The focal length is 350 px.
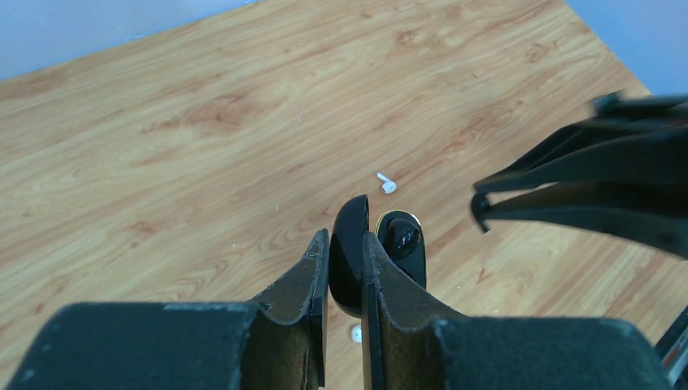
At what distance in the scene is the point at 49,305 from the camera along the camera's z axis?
33.9 cm

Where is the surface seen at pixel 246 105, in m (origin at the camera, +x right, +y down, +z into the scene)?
(-0.136, -0.121, 0.456)

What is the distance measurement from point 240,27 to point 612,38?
2.243 feet

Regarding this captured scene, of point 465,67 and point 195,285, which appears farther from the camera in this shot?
point 465,67

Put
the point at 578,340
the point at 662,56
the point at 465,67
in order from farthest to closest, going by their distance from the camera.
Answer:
the point at 662,56 → the point at 465,67 → the point at 578,340

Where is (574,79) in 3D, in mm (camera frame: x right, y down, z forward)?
(387, -205, 599)

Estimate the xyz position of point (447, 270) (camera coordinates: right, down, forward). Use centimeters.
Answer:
(12.0, 9.0, 43.2)

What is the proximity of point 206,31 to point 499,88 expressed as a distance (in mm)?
446

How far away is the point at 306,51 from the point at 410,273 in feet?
1.436

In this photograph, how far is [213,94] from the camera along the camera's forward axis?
1.482ft

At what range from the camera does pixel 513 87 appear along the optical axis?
56.3 centimetres

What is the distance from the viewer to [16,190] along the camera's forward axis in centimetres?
36.7

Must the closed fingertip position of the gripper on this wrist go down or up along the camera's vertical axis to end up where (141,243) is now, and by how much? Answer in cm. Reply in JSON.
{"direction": "down", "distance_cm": 3.1}

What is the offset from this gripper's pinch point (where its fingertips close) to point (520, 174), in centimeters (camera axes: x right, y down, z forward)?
(11.1, -3.3, 7.6)

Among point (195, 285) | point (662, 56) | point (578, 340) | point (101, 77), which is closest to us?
point (578, 340)

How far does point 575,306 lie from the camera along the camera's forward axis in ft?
1.477

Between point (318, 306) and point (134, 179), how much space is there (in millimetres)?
400

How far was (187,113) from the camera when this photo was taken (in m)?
0.436

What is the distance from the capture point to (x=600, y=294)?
1.520 feet

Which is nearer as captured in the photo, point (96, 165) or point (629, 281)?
point (96, 165)

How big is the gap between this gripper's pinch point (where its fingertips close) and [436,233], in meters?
0.318

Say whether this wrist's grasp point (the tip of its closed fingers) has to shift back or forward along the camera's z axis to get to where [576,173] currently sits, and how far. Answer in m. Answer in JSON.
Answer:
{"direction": "forward", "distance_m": 0.045}

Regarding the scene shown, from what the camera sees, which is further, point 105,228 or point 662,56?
point 662,56

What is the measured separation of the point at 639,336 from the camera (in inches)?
1.31

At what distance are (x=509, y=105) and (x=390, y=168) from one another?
0.778 feet

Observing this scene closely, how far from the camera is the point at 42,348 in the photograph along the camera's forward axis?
1.24 inches

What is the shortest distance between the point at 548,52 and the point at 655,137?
55.3 cm
